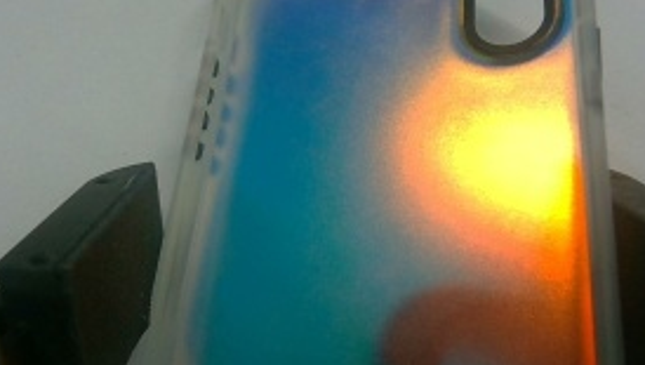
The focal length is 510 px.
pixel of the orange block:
orange block not visible
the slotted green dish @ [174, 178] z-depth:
not in frame
